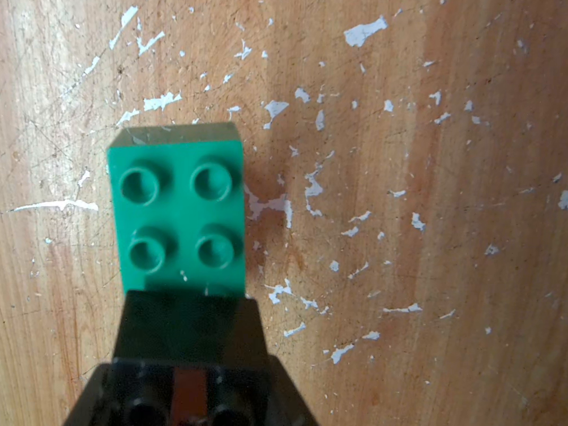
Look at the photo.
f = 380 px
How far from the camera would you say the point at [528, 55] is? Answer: 21.4 cm
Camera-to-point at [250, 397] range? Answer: 8.3 cm
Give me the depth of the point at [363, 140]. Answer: 21.6 cm
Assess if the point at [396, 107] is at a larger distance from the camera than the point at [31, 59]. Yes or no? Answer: yes
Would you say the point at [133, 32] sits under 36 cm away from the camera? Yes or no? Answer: yes
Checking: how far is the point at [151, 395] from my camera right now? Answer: 7.5 cm
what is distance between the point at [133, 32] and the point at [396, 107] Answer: 14.0 cm
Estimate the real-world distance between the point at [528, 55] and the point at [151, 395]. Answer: 22.5 cm
